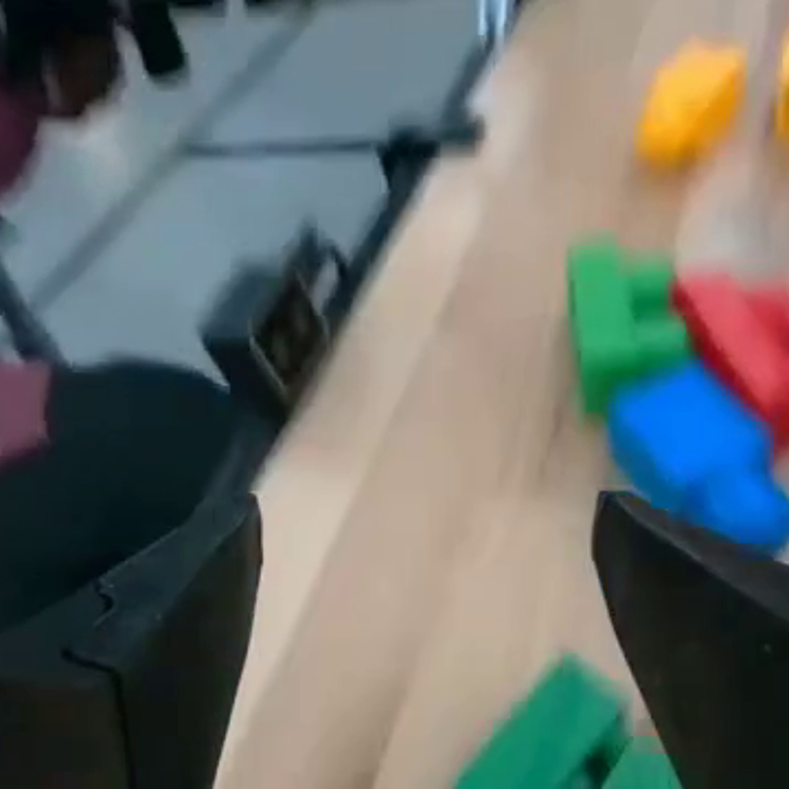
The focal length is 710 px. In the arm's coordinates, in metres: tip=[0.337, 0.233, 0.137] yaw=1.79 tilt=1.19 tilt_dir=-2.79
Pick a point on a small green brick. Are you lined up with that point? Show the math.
Small green brick: pixel (559, 735)
Spot straight below the gripper: (526, 741)
Error right in the image ≈ 0.007 m
Error up in the image ≈ 0.000 m
Image right, in the arm's axes = (cos(yaw), sin(yaw)) = (cos(1.79), sin(1.79)) = (-0.217, 0.976)
Image up, in the arm's axes = (-sin(yaw), cos(yaw)) = (-0.976, -0.217)
Move = error right · image right + error up · image up = 0.007 · (-0.217, 0.976) + 0.000 · (-0.976, -0.217) = (-0.002, 0.007) m
Goal = tip + move = (0.337, 0.233) + (-0.002, 0.007) = (0.335, 0.240) m
Length of the move = √((-0.002)² + 0.007²) = 0.007 m
Lined up (within 0.02 m)? 0.007 < 0.02, so yes
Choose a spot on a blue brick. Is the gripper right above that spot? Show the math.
Blue brick: pixel (691, 446)
Spot straight below the gripper: (526, 741)
Error right in the image ≈ 0.062 m
Error up in the image ≈ 0.076 m
Image right, in the arm's axes = (cos(yaw), sin(yaw)) = (cos(1.79), sin(1.79)) = (-0.217, 0.976)
Image up, in the arm's axes = (-sin(yaw), cos(yaw)) = (-0.976, -0.217)
Move = error right · image right + error up · image up = 0.062 · (-0.217, 0.976) + 0.076 · (-0.976, -0.217) = (-0.088, 0.044) m
Goal = tip + move = (0.337, 0.233) + (-0.088, 0.044) = (0.249, 0.277) m
Length of the move = √((-0.088)² + 0.044²) = 0.098 m
Lined up (within 0.02 m)? 0.098 ≥ 0.02, so no
